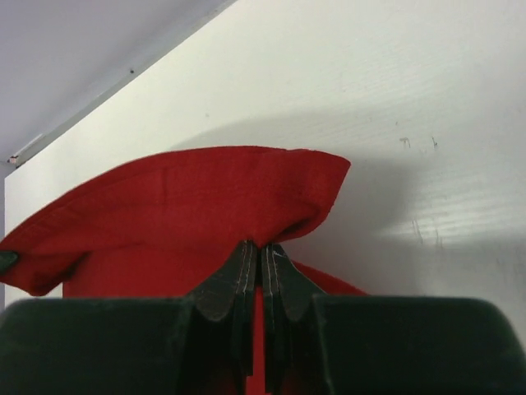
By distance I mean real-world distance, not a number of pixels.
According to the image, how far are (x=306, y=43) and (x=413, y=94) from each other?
0.298ft

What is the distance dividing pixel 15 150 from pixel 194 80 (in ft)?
1.88

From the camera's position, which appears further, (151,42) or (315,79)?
(151,42)

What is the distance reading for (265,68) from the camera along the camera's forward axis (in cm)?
25.8

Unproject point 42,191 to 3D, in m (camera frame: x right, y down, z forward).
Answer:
(-0.384, -0.009, 0.561)

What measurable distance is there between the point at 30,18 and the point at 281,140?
0.962 feet

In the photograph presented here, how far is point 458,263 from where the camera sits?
166 millimetres

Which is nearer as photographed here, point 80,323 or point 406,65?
point 80,323

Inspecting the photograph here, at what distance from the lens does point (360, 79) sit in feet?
0.68

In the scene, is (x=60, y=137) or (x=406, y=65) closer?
(x=406, y=65)

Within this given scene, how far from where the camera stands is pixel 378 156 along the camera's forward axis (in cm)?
19.6

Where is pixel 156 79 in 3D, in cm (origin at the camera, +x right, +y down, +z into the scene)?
(-11.6, -12.9, 35.8)

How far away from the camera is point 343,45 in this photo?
0.22m

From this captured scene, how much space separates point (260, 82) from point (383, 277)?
0.567ft

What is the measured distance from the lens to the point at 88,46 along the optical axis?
1.221 ft

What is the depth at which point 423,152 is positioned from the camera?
7.10 inches

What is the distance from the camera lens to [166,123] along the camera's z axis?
0.34m
